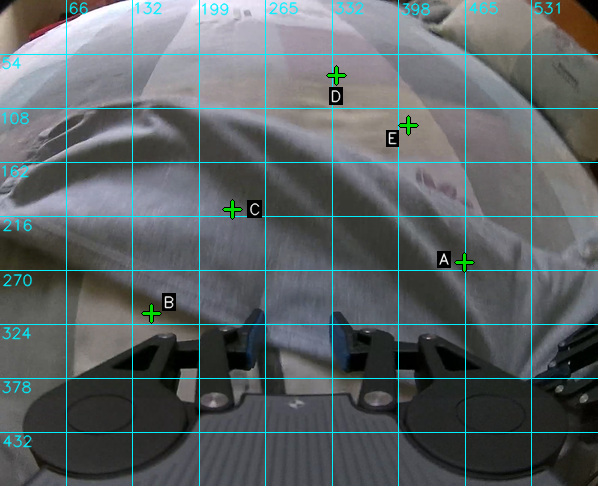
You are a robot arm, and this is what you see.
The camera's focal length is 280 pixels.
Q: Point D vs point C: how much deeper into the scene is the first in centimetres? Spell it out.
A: fourteen centimetres
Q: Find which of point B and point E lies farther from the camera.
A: point E
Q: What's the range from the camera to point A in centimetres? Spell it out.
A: nineteen centimetres
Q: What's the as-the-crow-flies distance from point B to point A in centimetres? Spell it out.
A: twenty-three centimetres
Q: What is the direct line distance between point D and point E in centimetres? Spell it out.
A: twelve centimetres
